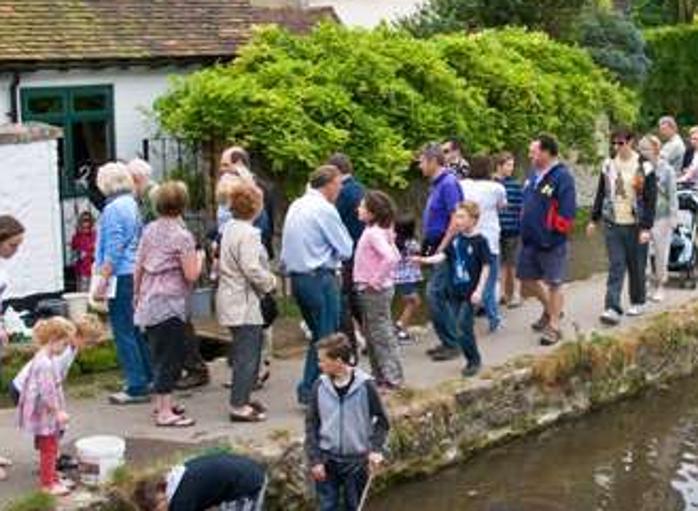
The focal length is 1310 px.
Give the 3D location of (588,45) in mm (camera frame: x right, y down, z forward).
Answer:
(5019, -4399, 26961)

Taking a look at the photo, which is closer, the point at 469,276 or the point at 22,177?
the point at 469,276

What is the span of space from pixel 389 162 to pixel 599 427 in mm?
5385

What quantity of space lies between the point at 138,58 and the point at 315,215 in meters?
6.97

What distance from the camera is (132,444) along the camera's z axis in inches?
374

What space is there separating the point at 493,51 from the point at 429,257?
858 centimetres

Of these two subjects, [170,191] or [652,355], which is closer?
[170,191]

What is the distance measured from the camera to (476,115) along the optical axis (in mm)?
18162

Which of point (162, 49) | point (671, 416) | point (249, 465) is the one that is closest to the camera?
point (249, 465)

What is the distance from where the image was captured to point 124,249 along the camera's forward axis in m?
10.4

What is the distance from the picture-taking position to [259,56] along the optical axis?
15822 mm

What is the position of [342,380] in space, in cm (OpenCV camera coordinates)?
(-3, 77, 821)

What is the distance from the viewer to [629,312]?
13.1 meters

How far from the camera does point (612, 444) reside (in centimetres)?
1092

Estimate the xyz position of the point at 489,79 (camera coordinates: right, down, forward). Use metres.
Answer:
(2.04, -2.57, 18.91)

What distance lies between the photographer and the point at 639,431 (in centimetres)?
1122

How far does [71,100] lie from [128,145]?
92 cm

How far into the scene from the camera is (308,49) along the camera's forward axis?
16206mm

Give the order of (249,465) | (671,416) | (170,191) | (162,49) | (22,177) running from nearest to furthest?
(249,465)
(170,191)
(671,416)
(22,177)
(162,49)

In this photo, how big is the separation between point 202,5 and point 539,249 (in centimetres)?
776

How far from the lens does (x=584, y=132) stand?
828 inches

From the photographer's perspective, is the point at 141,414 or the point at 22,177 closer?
the point at 141,414

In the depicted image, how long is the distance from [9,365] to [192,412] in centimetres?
218
